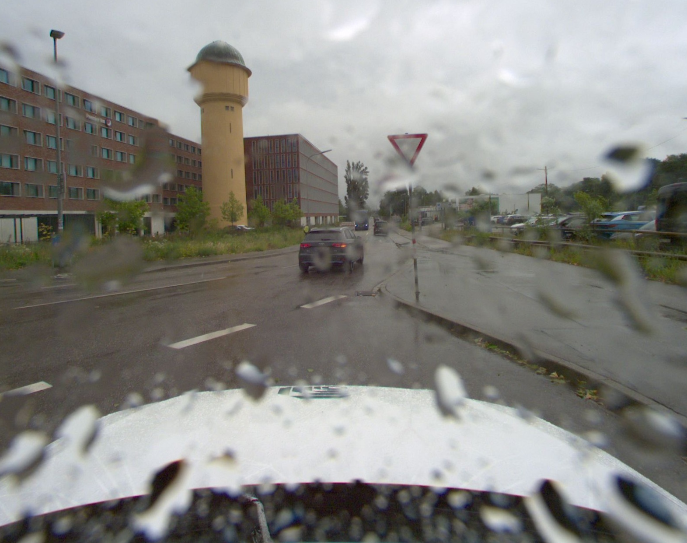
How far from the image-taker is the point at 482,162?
28.0ft

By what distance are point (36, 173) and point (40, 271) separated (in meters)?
40.7

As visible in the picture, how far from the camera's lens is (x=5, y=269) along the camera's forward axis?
1422 cm

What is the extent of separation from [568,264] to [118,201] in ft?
84.6

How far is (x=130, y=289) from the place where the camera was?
976 cm

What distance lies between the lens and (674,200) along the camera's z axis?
14450 millimetres

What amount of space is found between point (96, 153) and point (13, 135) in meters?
13.2

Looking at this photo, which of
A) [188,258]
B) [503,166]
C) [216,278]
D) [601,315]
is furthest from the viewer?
[188,258]

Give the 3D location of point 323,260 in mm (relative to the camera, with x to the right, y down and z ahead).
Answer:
(-687, -337, 13085)

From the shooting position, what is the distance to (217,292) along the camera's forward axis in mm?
9370

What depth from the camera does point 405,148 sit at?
8.67 meters

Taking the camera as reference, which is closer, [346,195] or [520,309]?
[520,309]

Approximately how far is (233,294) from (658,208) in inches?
581

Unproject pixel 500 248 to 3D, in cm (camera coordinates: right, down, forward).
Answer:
(699, -112, 2004)

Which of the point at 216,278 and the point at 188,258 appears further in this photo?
the point at 188,258

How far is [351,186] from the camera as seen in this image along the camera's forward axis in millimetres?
8789

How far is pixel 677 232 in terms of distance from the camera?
13.7 metres

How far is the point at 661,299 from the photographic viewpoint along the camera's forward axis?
7073mm

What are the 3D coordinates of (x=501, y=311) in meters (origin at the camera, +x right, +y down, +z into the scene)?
(2.24, 0.55, 6.48)

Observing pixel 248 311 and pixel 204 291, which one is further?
pixel 204 291

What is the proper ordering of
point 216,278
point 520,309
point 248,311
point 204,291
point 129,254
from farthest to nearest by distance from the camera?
1. point 129,254
2. point 216,278
3. point 204,291
4. point 248,311
5. point 520,309

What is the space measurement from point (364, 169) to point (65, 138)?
56.1 metres

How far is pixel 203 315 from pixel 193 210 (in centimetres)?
3140
